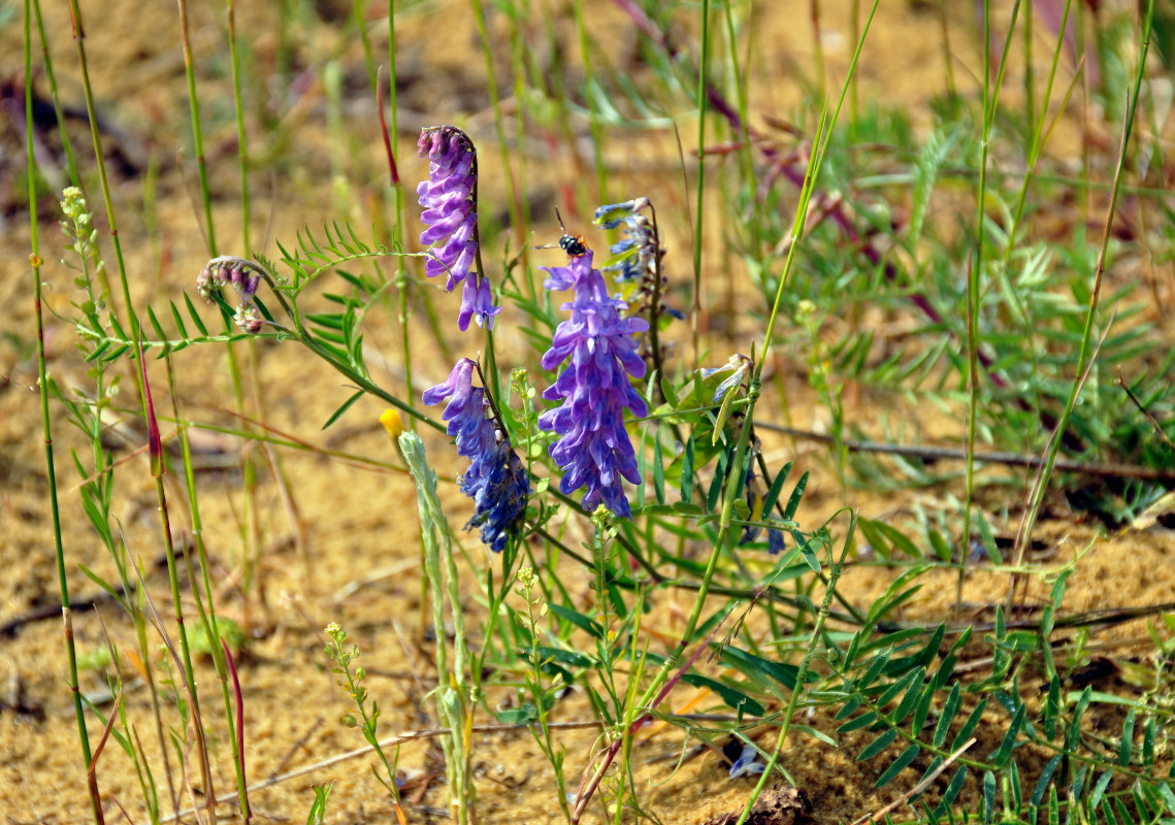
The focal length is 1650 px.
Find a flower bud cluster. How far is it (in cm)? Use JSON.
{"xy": [454, 220], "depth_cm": 34.2}
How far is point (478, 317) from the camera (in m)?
0.344
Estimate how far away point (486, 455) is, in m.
0.348
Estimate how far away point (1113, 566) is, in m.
0.436
